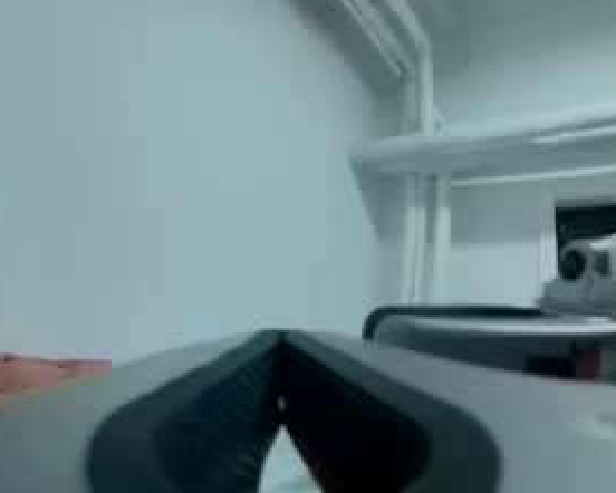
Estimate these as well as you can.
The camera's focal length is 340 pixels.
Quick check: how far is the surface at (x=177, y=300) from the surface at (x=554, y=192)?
About 206 cm.

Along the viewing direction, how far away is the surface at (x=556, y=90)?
Close to 161 cm.

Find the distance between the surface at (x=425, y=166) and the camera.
I'd estimate 196 cm.

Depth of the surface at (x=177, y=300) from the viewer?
The camera is 121 cm from the surface at (x=177, y=300).

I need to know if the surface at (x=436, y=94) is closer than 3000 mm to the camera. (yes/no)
Yes.

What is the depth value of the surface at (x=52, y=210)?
Maybe 83 cm.

